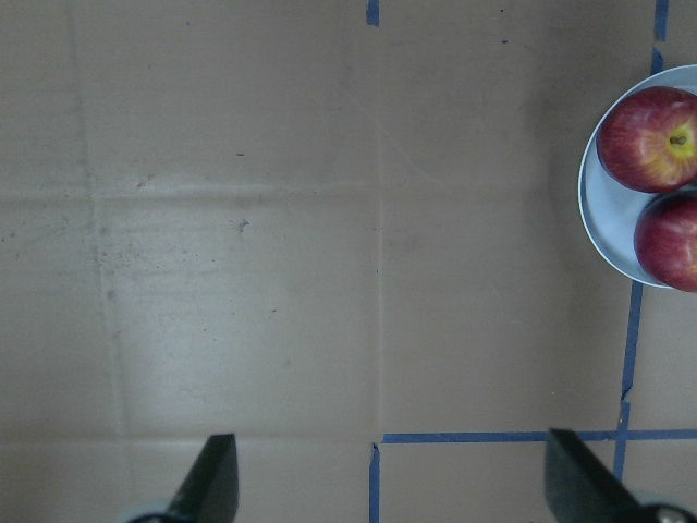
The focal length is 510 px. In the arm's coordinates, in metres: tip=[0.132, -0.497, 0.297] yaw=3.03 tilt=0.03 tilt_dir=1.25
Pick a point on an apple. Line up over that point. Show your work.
Apple: pixel (647, 135)
Where the gripper would land: (368, 284)
Offset right in the image: about 0.201 m
Offset up in the image: about 0.117 m
Image right, in the arm's axes = (cos(yaw), sin(yaw)) = (cos(3.03), sin(3.03)) = (-0.994, 0.111)
Image up, in the arm's axes = (-sin(yaw), cos(yaw)) = (-0.111, -0.994)
Move = offset right * image right + offset up * image up = 0.201 * (-0.994, 0.111) + 0.117 * (-0.111, -0.994) = (-0.213, -0.094) m
Target = tip + move = (0.132, -0.497) + (-0.213, -0.094) = (-0.081, -0.591) m
Distance to move = sqrt((-0.213)^2 + (-0.094)^2) = 0.233 m
Already lined up (within 0.02 m)? 0.233 >= 0.02, so no
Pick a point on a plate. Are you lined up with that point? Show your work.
Plate: pixel (611, 207)
Where the gripper would land: (368, 284)
Offset right in the image: about 0.209 m
Offset up in the image: about 0.064 m
Image right, in the arm's axes = (cos(yaw), sin(yaw)) = (cos(3.03), sin(3.03)) = (-0.994, 0.111)
Image up, in the arm's axes = (-sin(yaw), cos(yaw)) = (-0.111, -0.994)
Move = offset right * image right + offset up * image up = 0.209 * (-0.994, 0.111) + 0.064 * (-0.111, -0.994) = (-0.215, -0.040) m
Target = tip + move = (0.132, -0.497) + (-0.215, -0.040) = (-0.083, -0.537) m
Distance to move = sqrt((-0.215)^2 + (-0.040)^2) = 0.219 m
Lined up (within 0.02 m)? 0.219 >= 0.02, so no
